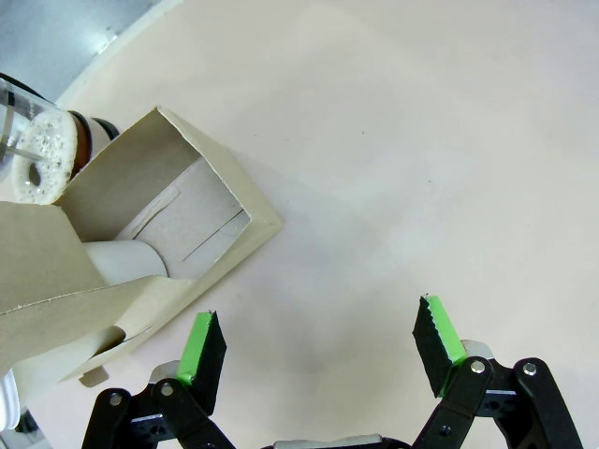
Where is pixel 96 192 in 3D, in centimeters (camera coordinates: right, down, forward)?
(-13.1, -2.4, 19.2)

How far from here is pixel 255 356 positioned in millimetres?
241

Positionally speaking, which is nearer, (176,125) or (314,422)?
(176,125)

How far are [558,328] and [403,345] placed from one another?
13.3 centimetres

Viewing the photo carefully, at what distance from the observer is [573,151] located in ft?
0.693

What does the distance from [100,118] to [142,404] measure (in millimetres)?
282

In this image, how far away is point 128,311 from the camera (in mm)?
162

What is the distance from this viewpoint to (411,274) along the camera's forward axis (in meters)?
0.228

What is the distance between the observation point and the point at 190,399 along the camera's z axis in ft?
0.272

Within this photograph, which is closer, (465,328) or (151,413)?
(151,413)

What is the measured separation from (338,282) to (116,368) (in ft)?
0.697

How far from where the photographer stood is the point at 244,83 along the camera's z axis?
0.832 ft

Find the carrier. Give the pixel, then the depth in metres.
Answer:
(139, 233), 0.260 metres

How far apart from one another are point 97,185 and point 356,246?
0.178 metres

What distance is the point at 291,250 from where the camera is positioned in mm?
241

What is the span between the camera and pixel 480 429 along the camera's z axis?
0.211 metres

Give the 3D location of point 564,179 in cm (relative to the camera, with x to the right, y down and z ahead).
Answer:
(21.4, -4.1, 21.2)

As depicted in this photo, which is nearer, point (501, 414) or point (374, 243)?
point (501, 414)
